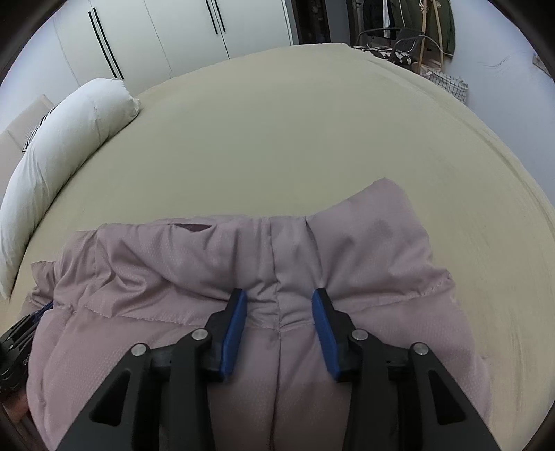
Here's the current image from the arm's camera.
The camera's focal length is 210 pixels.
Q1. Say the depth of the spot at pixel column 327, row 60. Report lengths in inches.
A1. Approximately 18.0 in.

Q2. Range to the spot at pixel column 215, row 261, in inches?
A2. 5.1 in.

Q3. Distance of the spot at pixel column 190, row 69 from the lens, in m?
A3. Roughly 1.227 m from the viewpoint.

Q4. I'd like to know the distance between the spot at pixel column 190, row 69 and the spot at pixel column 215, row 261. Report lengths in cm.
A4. 190.8 cm

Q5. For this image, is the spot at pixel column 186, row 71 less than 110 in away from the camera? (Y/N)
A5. Y.

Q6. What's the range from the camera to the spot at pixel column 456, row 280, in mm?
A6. 109 mm.

